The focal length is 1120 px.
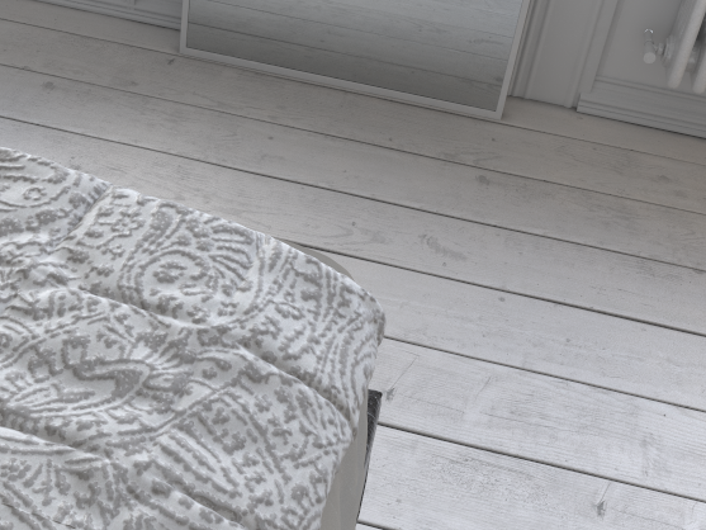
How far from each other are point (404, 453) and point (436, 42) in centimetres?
95

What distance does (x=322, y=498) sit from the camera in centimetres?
75

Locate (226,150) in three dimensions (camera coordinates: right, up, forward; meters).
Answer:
(-0.23, 0.21, 2.03)

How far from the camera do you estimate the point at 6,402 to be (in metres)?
0.71

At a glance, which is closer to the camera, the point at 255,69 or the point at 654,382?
the point at 654,382

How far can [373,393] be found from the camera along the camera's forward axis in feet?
3.82

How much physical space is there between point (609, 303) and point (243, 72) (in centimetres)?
88

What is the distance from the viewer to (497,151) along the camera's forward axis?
7.06 feet

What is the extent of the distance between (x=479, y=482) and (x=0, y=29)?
1.40 metres

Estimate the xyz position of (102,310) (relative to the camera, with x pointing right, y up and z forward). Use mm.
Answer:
(-179, -32, 796)

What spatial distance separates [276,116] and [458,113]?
368mm

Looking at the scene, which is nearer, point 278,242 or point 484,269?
point 278,242

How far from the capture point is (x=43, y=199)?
0.88 meters

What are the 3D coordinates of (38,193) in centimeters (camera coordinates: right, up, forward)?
(-25, 6, 89)

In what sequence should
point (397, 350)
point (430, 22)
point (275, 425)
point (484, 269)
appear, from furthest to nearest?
point (430, 22) > point (484, 269) > point (397, 350) > point (275, 425)

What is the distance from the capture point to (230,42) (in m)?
2.25

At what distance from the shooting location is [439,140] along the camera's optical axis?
2.15 meters

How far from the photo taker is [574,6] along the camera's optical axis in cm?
219

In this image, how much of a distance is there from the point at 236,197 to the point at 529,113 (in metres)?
0.68

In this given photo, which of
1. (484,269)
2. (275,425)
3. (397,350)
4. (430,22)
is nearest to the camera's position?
(275,425)

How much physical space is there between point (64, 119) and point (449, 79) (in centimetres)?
75

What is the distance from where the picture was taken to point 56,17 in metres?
2.34

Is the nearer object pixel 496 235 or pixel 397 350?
pixel 397 350
